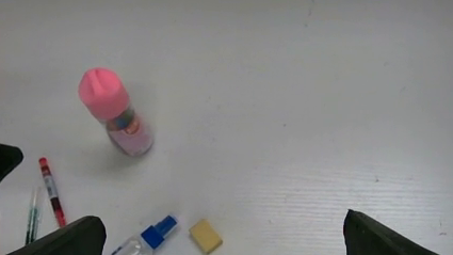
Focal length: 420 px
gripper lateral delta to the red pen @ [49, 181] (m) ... 0.216 to the left
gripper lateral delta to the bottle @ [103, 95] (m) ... 0.119 to the left
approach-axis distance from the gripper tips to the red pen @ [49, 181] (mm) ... 226
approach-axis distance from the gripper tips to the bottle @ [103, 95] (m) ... 0.224
